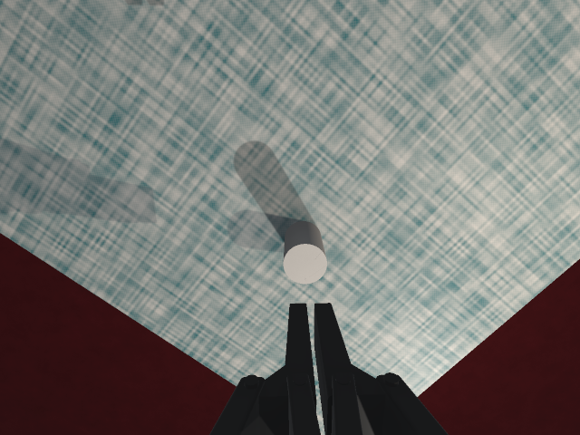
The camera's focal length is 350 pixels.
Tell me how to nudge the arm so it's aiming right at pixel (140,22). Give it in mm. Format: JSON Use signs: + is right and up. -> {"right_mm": -107, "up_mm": 150}
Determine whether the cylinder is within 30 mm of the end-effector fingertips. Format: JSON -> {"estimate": false}
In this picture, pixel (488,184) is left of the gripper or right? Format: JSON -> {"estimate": "right"}
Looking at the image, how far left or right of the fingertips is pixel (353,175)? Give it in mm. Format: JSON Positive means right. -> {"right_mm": 39}
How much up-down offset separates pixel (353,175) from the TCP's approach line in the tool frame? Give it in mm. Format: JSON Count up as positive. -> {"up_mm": 48}
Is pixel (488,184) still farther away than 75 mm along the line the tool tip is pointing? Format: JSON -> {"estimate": true}
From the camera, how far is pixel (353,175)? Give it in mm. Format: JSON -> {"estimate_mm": 260}
